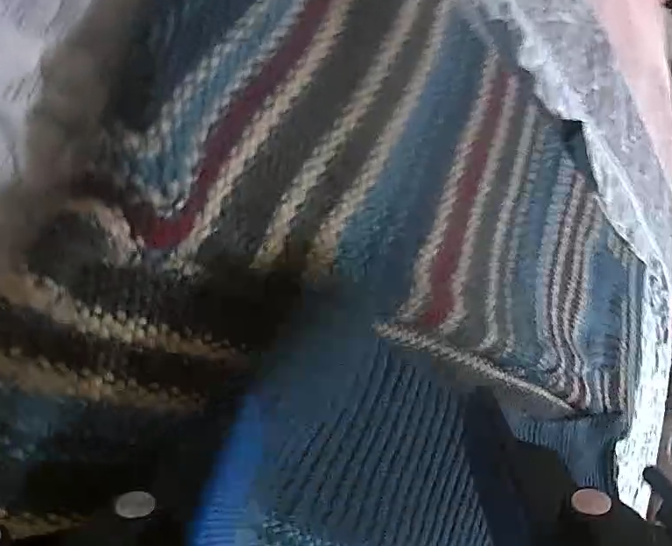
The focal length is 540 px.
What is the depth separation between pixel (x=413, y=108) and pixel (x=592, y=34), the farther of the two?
Something like 0.271 meters.
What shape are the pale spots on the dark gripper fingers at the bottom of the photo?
Oval
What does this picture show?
A close-up of a striped knitted garment in blue, red, cream and dark tones with a ribbed blue band, lying by pale fabric, with dark gripper fingers at the bottom edge.
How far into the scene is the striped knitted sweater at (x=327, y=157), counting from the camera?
Around 0.174 meters.
